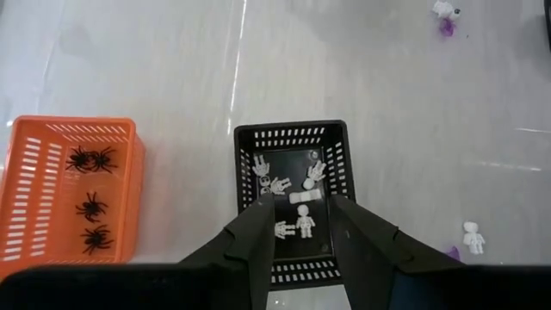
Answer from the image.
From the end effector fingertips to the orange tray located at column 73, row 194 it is 0.303 m.
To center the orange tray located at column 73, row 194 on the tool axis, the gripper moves 0.234 m to the left and 0.085 m down.
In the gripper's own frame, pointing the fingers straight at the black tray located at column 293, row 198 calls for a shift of 0.006 m to the right and 0.091 m down.
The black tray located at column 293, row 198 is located 0.197 m from the end effector's fingertips.
